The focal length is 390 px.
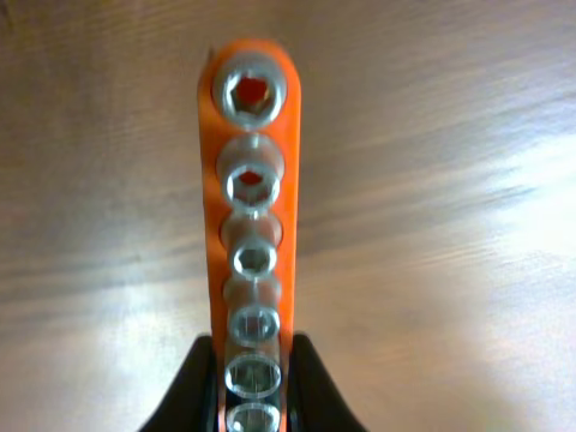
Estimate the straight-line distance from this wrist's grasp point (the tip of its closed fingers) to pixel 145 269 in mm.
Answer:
67

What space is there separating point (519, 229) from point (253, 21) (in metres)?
0.12

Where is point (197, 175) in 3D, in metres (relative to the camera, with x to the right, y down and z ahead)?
(-0.030, -0.013, 0.126)

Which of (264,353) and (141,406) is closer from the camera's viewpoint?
(264,353)

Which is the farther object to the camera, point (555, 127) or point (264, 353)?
point (555, 127)

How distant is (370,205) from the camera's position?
0.457 feet

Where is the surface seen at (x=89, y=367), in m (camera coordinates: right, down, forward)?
(-0.089, 0.068, 0.167)

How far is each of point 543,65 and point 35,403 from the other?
0.805 ft

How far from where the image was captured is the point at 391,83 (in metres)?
0.12

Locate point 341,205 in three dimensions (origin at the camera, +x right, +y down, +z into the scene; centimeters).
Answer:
(1.8, -0.4, 13.8)

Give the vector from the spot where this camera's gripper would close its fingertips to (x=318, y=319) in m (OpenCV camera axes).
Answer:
(0.021, 0.010, 0.071)

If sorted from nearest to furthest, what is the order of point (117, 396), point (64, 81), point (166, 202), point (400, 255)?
1. point (64, 81)
2. point (166, 202)
3. point (400, 255)
4. point (117, 396)

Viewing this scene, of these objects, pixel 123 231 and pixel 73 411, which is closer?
pixel 123 231

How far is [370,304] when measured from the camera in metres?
0.16

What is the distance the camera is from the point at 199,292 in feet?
0.50

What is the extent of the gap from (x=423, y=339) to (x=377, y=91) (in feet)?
0.38

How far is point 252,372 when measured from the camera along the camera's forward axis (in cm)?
7.4

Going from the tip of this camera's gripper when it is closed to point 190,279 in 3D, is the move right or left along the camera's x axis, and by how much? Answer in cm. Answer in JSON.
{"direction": "left", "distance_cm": 2.9}

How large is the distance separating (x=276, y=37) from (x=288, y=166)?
5.9 centimetres

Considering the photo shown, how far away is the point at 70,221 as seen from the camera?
129mm

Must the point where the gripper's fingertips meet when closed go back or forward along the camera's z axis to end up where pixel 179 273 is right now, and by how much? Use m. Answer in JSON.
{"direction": "forward", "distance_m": 0.051}

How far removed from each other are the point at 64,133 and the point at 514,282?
0.582 ft

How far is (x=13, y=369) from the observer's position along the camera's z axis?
0.16m

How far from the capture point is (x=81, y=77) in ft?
0.35

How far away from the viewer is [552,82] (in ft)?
0.41

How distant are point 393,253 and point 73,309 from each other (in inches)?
5.01

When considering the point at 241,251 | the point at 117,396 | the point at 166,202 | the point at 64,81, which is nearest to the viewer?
the point at 241,251
